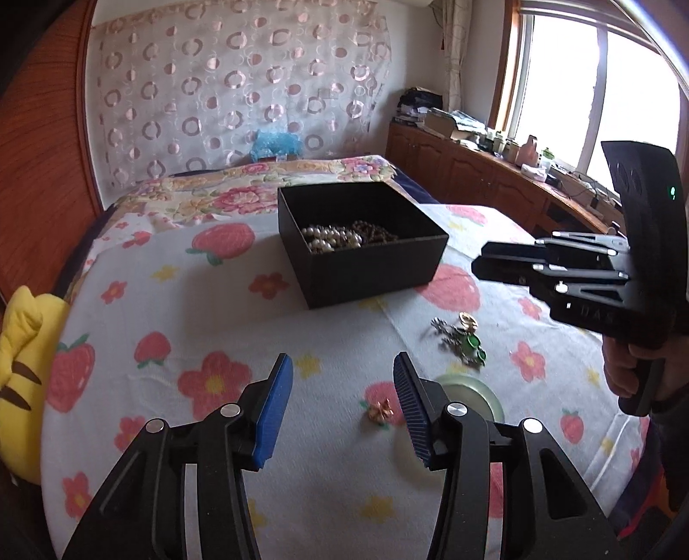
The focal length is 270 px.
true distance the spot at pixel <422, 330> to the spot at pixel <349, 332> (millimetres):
61
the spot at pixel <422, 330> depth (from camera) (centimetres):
21
